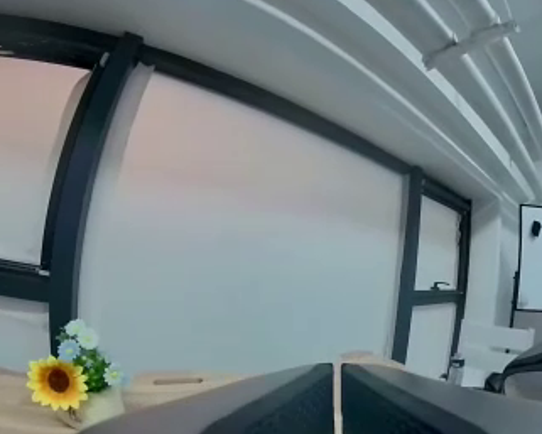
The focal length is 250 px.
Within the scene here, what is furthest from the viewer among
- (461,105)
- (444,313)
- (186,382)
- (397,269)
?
(444,313)

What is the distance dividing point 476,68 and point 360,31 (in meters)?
0.567

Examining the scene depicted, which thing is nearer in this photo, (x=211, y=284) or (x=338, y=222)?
(x=211, y=284)

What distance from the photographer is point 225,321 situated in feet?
3.256

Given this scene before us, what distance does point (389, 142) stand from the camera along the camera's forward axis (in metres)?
1.279

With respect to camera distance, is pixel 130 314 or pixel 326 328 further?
pixel 326 328

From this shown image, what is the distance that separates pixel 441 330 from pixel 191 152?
2.100m

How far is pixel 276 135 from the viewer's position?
1.150 metres

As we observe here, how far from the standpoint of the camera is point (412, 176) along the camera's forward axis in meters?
1.485

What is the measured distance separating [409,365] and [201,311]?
4.737 ft

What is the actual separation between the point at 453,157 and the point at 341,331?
1244mm

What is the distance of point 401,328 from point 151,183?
1.542 metres

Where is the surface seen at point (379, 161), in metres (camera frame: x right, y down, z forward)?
(0.624, -0.345, 1.397)

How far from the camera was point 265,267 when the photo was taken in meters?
1.085

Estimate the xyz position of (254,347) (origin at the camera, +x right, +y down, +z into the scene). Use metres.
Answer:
(-0.092, 0.551, 1.026)

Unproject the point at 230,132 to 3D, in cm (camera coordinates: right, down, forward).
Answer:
(-17.5, -34.9, 106.6)

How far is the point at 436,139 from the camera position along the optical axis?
3.915 ft

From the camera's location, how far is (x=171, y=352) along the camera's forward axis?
895mm

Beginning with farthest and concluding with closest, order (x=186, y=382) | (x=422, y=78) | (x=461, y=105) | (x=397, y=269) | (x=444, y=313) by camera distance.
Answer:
(x=444, y=313)
(x=397, y=269)
(x=461, y=105)
(x=422, y=78)
(x=186, y=382)

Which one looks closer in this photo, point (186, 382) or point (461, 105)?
point (186, 382)

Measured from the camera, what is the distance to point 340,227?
126.9 centimetres

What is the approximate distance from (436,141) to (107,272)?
64.46 inches

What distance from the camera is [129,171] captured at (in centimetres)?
90.2
